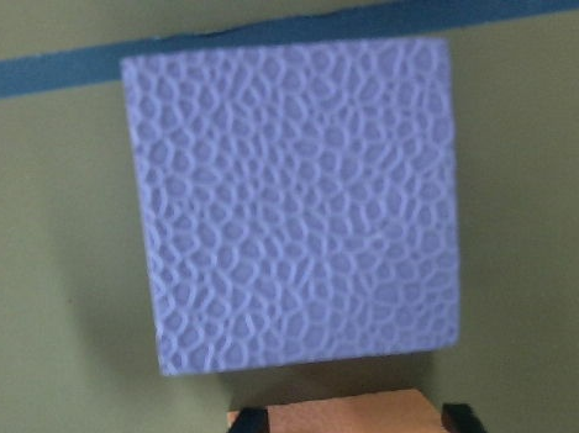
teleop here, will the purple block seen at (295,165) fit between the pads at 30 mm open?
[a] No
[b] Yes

[a] No

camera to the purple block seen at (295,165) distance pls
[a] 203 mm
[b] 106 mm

[b] 106 mm

